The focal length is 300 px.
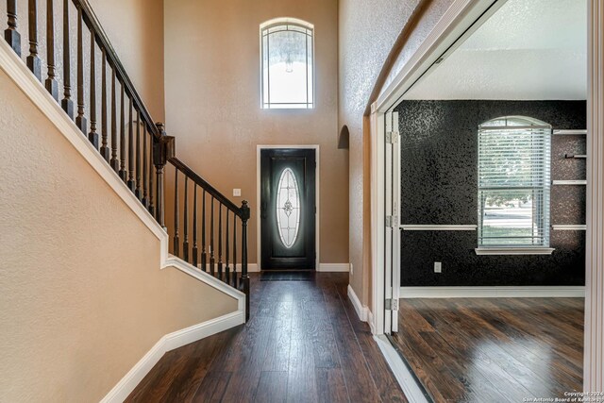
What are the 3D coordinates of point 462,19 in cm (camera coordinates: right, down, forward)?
(68, -76, 126)

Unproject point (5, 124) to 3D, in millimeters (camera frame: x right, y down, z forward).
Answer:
(-1105, -288, 1121)

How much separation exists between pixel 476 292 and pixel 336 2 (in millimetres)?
4717

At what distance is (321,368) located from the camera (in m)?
2.16

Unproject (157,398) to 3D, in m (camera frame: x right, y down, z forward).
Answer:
(-0.89, 1.21, 1.84)

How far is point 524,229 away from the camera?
371cm

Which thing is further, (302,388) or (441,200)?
(441,200)

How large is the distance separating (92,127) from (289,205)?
344cm

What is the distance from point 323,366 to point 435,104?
10.6ft

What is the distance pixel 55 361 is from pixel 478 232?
4.07 m

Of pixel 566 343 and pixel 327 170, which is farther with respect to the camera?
pixel 327 170

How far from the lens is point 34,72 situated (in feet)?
4.17

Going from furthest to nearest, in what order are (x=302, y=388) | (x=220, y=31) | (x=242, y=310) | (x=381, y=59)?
(x=220, y=31) > (x=242, y=310) > (x=381, y=59) > (x=302, y=388)

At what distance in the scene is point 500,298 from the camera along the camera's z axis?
361 cm

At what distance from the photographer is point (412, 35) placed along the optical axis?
1.80 m

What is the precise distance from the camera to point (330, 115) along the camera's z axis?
4875mm

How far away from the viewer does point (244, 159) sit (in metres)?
4.85

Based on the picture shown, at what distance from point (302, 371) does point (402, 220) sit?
229cm

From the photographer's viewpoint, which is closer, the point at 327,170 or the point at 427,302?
the point at 427,302

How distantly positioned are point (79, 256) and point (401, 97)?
7.53ft

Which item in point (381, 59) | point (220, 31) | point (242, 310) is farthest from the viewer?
point (220, 31)

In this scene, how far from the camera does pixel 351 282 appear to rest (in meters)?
3.66

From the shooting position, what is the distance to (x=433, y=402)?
178 centimetres
